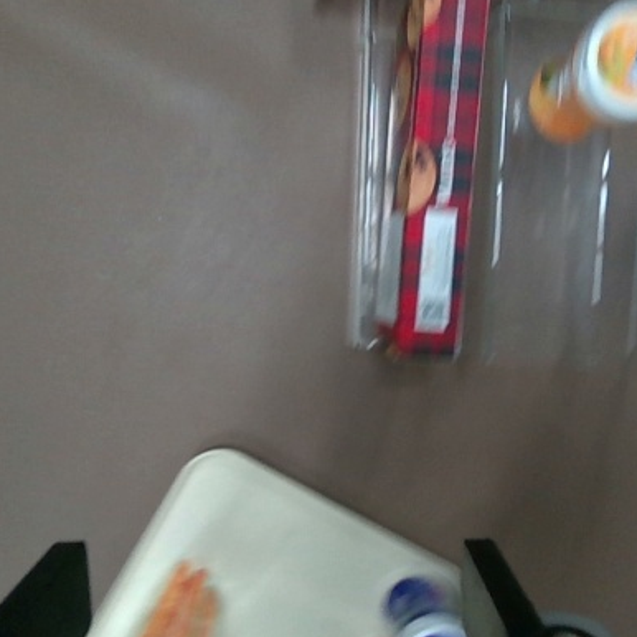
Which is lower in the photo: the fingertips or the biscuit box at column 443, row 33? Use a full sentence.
The fingertips are lower in the photo.
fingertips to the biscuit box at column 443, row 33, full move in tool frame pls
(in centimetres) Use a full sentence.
In the end effector's own frame, reaching the biscuit box at column 443, row 33 takes a move of 8.2 centimetres to the right, 20.1 centimetres up and 25.7 centimetres forward.
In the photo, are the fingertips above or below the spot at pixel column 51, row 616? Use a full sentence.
The fingertips appear above the spot at pixel column 51, row 616 in the photo.
